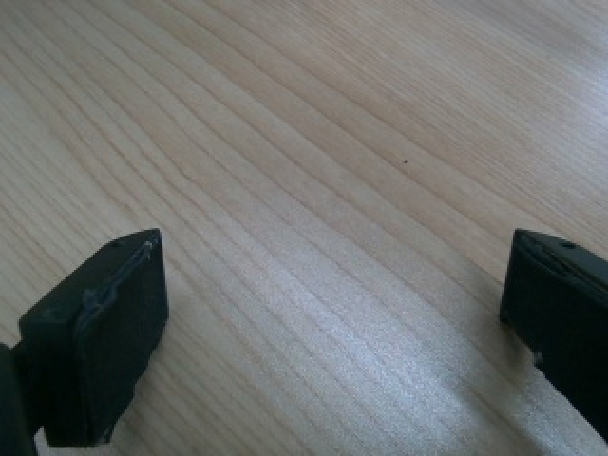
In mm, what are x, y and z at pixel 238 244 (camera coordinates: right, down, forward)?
(-18, 4, 111)

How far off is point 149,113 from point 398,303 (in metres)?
0.097

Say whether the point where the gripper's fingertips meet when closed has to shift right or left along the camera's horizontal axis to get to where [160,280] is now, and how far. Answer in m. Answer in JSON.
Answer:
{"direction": "left", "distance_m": 0.037}

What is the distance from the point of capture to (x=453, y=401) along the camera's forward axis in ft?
0.304

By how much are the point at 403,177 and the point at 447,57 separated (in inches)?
2.18

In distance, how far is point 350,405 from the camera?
0.302 feet

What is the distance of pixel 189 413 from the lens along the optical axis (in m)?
0.091

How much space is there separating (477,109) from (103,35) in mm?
136

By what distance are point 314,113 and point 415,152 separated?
34 mm

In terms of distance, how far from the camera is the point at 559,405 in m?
0.092

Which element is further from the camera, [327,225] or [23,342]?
[327,225]

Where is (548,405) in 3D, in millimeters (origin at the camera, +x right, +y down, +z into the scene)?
(54, 40, 92)

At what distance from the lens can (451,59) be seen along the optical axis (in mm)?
145

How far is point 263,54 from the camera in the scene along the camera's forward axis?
0.479 feet

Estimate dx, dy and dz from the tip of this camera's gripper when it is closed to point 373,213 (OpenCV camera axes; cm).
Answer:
(1.2, -1.0, 0.3)

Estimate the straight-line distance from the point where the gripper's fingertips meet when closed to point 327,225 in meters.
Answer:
0.007

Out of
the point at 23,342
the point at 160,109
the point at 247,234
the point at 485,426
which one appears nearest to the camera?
the point at 23,342

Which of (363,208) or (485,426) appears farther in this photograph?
(363,208)

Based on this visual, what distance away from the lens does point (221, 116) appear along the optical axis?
0.132 metres

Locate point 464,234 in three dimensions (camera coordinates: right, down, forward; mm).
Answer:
(44, 2, 113)

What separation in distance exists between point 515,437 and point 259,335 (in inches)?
2.39

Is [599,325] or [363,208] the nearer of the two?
[599,325]

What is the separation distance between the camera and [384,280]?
4.18 inches

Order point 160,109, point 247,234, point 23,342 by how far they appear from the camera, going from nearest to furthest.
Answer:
point 23,342
point 247,234
point 160,109

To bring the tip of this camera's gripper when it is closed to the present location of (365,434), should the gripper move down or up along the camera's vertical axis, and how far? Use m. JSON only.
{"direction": "down", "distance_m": 0.038}

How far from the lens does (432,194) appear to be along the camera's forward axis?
0.118 metres

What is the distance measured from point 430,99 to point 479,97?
0.054ft
